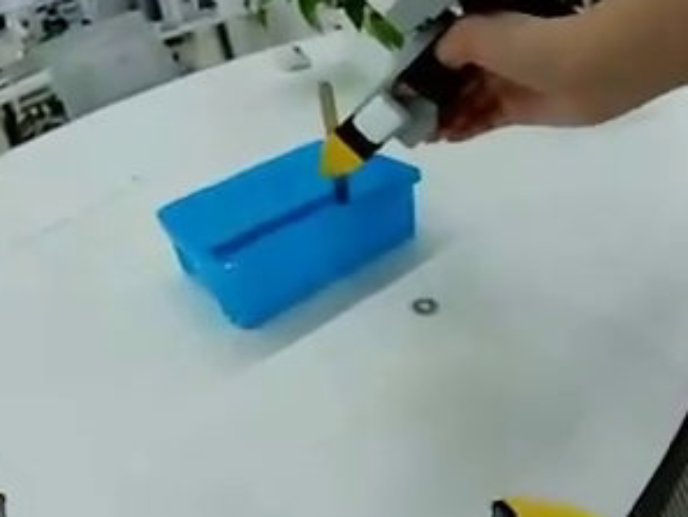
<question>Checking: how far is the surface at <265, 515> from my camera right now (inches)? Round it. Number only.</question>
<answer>8</answer>
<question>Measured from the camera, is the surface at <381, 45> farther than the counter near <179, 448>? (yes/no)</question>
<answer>yes</answer>
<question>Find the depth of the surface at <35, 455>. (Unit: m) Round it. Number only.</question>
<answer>0.23</answer>
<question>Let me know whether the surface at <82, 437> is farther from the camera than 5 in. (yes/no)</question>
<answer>yes</answer>
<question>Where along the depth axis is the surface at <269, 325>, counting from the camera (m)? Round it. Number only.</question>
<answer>0.31</answer>
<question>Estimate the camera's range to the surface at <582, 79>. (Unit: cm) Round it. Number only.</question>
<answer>20</answer>
